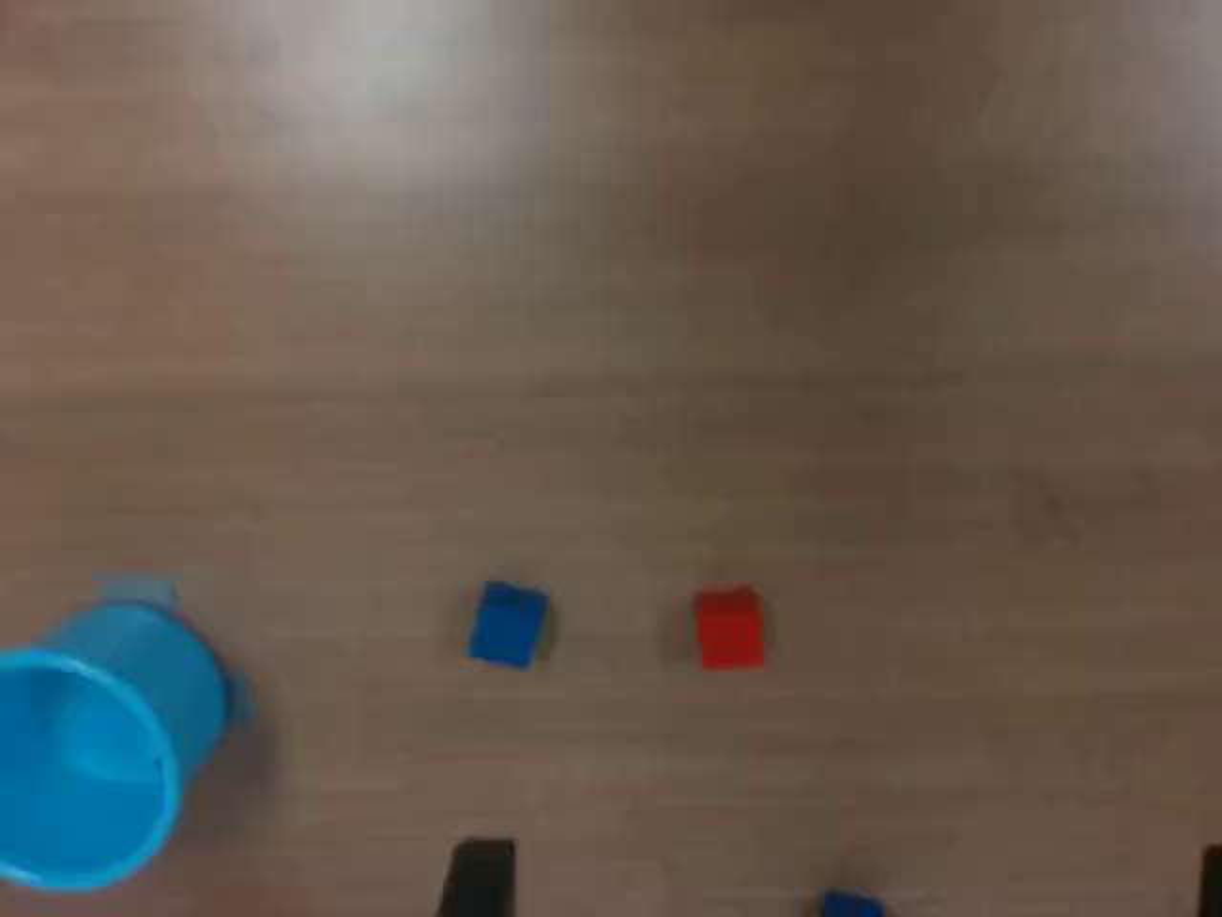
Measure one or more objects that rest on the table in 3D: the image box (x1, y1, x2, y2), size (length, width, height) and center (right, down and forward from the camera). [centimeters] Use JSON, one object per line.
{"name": "red cube", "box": [695, 586, 766, 671], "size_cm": [2.5, 2.4, 2.7], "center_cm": [4.8, 6.8, 47.7]}
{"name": "blue cube", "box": [468, 581, 550, 669], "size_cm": [2.7, 2.5, 2.8], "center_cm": [-4.2, 6.8, 48.0]}

